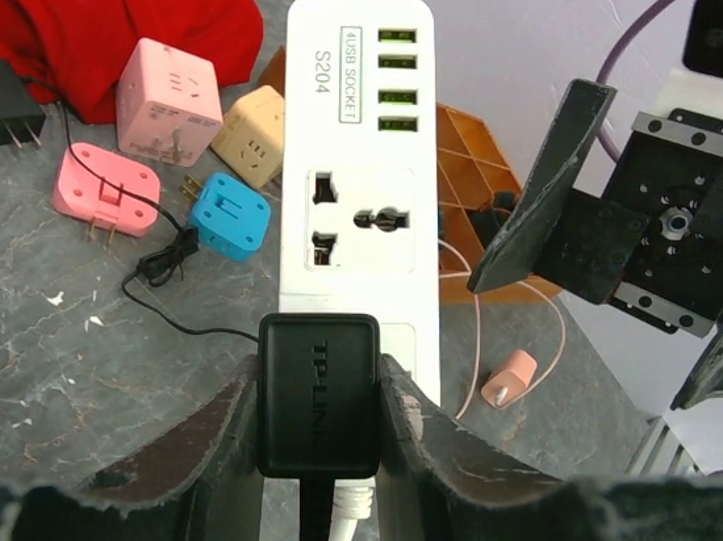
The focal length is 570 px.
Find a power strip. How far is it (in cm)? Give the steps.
Pixel: (358, 246)
Edges: (283, 198), (435, 196)
Size in pixels = √((435 - 283)² + (198 - 196)²) = 152 px
Real size ≈ 4.7 cm
Depth = focal length · real size / size in pixels = 570 · 4.7 / 152 = 17.6 cm
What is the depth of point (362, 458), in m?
0.123
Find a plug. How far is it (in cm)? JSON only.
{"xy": [5, 117], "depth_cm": 34.3}
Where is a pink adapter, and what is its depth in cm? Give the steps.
Pixel: (168, 101)
Edges: (156, 158), (183, 52)
Size in pixels = √((183 - 156)² + (158 - 52)²) = 109 px
Real size ≈ 7.9 cm
Depth = focal length · real size / size in pixels = 570 · 7.9 / 109 = 41.3 cm
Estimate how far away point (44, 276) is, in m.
0.333
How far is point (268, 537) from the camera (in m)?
0.333
